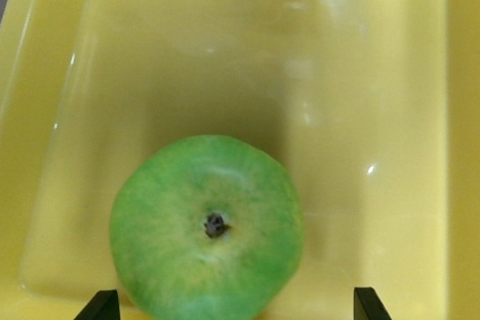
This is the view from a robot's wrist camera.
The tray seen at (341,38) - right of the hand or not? yes
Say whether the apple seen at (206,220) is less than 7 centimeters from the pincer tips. yes
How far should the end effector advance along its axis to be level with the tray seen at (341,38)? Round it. 3 inches
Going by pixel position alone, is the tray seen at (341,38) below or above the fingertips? above
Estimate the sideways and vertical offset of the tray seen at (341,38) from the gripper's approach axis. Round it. 2 inches to the right, 5 inches up
